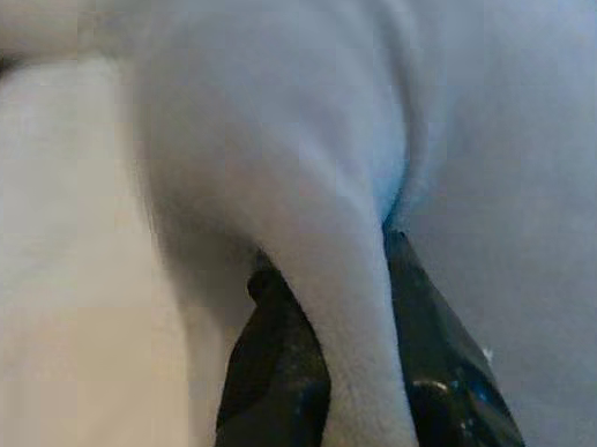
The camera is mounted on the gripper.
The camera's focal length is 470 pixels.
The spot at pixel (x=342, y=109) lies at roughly 8 cm from the camera.
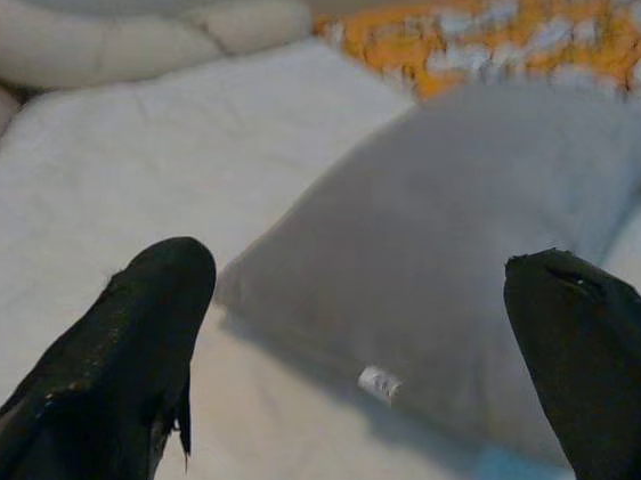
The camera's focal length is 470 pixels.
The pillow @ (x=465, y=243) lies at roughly 27 cm from the camera.
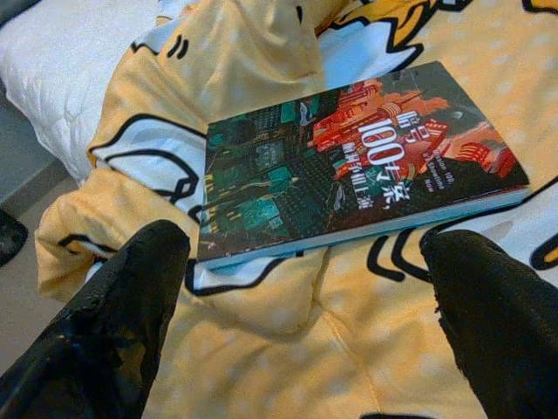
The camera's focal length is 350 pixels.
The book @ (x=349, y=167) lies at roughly 24 cm from the camera.
